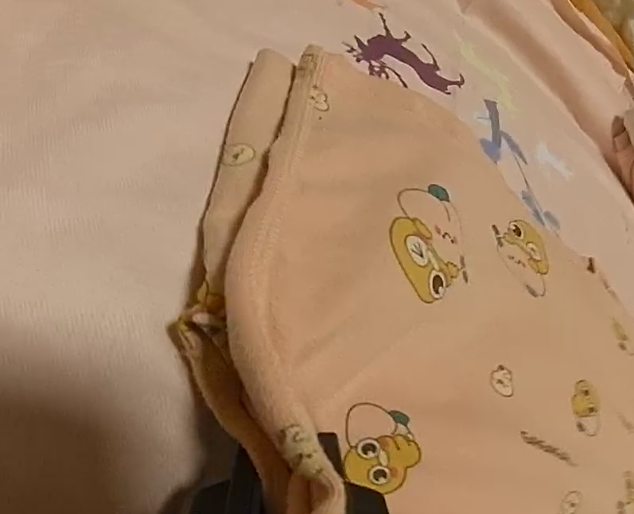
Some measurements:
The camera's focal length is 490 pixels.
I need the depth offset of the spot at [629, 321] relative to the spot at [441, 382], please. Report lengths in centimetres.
12 centimetres
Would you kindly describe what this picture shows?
A peach-coloured cloth item printed with yellow cartoon characters lies on pale pink fabric that has colourful animal-like prints, with dark gripper tips at the bottom edge.
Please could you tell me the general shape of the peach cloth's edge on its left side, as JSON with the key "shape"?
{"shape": "curved"}
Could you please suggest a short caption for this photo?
Peach fabric with cartoon prints
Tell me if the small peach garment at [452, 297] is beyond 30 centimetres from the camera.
no
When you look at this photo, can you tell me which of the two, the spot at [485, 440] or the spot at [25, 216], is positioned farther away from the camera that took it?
the spot at [485, 440]
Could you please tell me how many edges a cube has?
Twelve edges
